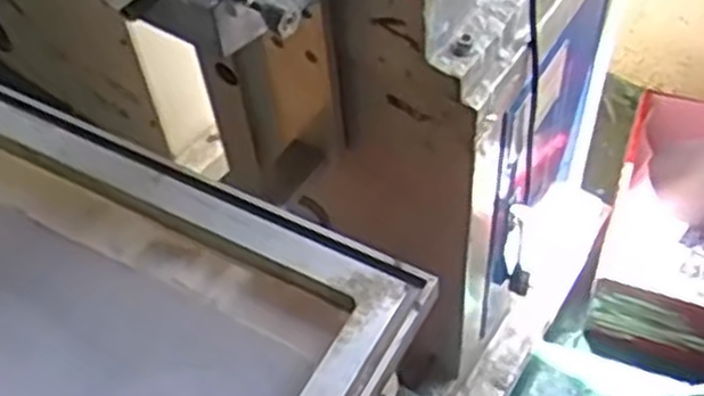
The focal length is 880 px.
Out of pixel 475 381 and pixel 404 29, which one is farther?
pixel 475 381

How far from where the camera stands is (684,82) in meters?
1.444

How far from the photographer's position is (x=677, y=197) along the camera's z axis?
1.332 metres

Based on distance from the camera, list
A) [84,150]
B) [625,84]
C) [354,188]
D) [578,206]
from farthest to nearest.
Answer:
[625,84]
[578,206]
[354,188]
[84,150]

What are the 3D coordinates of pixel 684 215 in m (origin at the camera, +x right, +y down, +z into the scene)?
(0.506, 0.027, 1.316)

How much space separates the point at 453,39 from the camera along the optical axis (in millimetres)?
711

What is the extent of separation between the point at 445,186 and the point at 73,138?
337 millimetres

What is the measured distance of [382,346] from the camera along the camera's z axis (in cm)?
55.8

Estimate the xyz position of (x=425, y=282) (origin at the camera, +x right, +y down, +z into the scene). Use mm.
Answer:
(48, 56, 580)

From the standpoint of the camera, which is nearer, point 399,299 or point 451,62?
point 399,299

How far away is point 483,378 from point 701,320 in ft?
0.996

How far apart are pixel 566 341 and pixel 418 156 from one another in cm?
60.5

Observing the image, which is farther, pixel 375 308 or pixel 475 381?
pixel 475 381

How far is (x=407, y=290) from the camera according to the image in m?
0.577

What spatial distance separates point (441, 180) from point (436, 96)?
0.408ft

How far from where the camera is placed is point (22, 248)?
73.8 centimetres

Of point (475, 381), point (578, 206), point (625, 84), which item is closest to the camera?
point (475, 381)

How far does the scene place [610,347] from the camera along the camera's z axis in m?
1.268

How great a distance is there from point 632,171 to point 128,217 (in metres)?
0.841

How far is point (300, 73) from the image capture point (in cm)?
75.2

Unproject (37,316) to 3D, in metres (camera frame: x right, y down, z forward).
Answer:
(-0.250, 0.094, 0.723)

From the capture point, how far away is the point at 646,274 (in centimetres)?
123.8

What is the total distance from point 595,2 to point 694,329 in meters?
0.521
